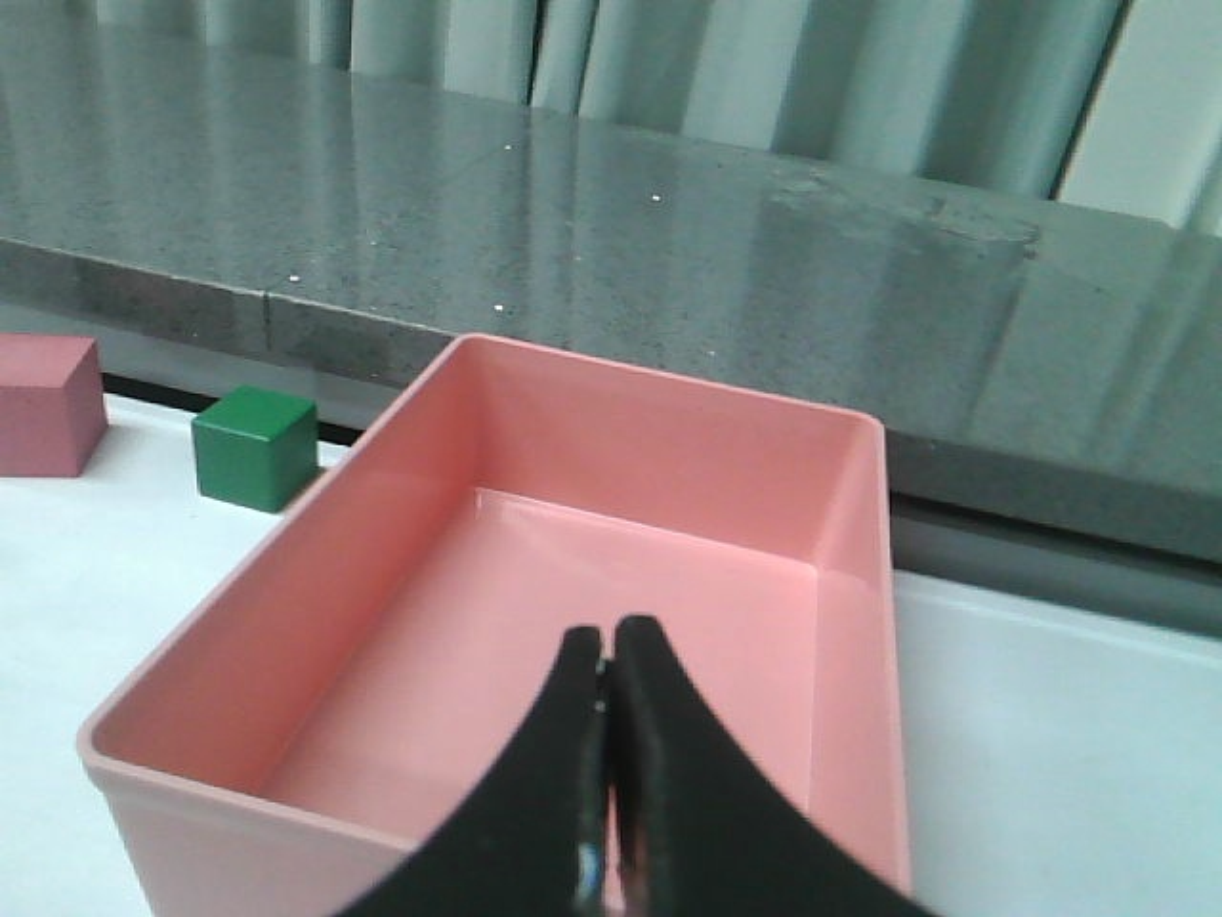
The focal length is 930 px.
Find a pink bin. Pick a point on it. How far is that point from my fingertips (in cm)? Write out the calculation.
Where the fingertips would meet: pixel (624, 692), depth ~ 11.7 cm
Pink bin: pixel (537, 491), depth ~ 55.3 cm
Forward = object depth - fingertip depth = 55.3 - 11.7 = 43.6 cm
Right of the fingertips ~ -4.9 cm
Down from the fingertips ~ 0.0 cm
Straight-line distance = sqrt(forward**2 + right**2 + down**2) = sqrt(43.6**2 + (-4.9)**2 + 0.0**2) = 43.9 cm
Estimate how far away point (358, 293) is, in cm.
56.5
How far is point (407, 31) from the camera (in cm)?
99.5
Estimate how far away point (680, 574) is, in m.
0.51
